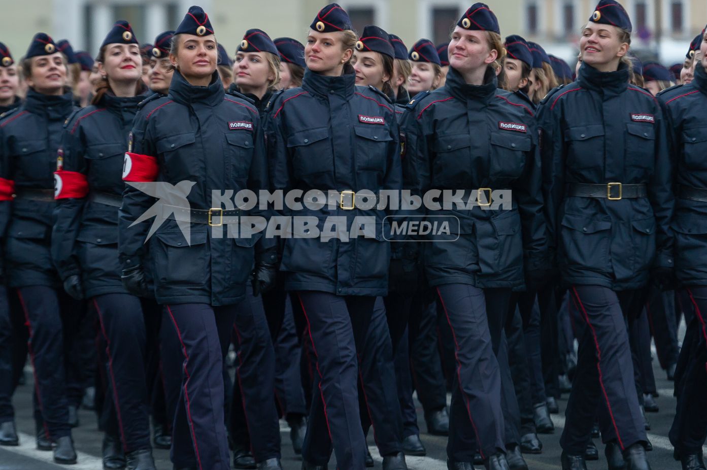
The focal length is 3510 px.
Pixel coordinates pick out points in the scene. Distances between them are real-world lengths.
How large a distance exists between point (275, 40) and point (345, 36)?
16.2 feet

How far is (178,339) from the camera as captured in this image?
16808mm

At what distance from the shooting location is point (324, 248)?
645 inches

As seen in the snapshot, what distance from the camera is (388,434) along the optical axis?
17462 mm

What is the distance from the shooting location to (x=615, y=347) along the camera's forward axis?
1653 centimetres

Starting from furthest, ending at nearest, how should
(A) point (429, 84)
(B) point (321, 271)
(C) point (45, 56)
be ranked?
(A) point (429, 84)
(C) point (45, 56)
(B) point (321, 271)

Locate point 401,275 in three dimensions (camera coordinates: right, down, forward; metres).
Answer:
(0.23, 0.20, 16.99)

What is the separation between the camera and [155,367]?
780 inches

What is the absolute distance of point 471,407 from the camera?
16.4 metres

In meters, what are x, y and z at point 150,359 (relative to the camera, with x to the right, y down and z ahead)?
(-1.14, 0.70, 19.76)

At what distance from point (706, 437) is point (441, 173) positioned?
2300mm

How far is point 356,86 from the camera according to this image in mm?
17028

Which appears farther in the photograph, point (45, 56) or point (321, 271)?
point (45, 56)

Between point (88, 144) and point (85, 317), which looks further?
point (85, 317)

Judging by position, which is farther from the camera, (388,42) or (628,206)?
(388,42)

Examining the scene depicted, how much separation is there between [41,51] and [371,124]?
3591 mm

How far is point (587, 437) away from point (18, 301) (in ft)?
16.9

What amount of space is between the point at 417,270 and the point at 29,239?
321 centimetres

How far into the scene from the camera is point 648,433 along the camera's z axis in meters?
20.4

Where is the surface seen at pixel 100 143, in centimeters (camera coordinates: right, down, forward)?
(-131, -48, 1822)

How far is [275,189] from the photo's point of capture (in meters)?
16.6

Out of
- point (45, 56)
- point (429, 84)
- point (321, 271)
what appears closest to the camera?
point (321, 271)

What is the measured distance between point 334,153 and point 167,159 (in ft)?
2.63
